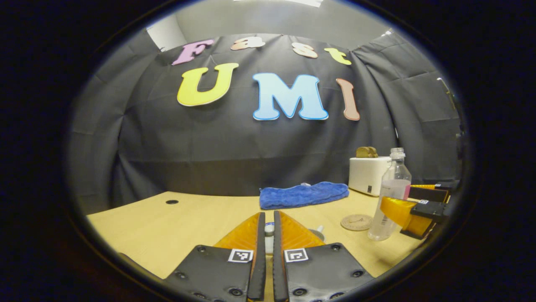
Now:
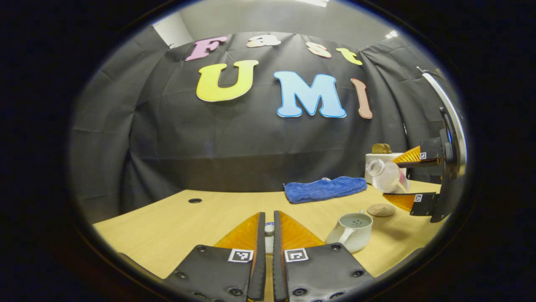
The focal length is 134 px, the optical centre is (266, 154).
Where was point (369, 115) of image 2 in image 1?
[356, 116]
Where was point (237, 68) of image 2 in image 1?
[217, 71]
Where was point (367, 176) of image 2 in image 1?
[352, 182]
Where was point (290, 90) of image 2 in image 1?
[268, 92]
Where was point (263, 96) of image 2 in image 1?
[241, 99]
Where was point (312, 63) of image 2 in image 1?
[296, 64]
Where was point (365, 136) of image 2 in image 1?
[350, 139]
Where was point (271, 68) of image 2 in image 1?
[252, 70]
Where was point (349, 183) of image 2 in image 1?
[329, 189]
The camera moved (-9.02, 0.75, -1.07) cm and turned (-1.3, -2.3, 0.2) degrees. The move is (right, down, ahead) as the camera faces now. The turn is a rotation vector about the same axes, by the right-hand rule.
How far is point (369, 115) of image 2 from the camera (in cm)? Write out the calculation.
Same point in image 1: (356, 116)
Lens distortion: too large to triangulate
Depth ≈ 64.6 cm
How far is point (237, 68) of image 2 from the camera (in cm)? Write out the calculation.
Same point in image 1: (217, 71)
Lens distortion: too large to triangulate
Depth ≈ 60.2 cm
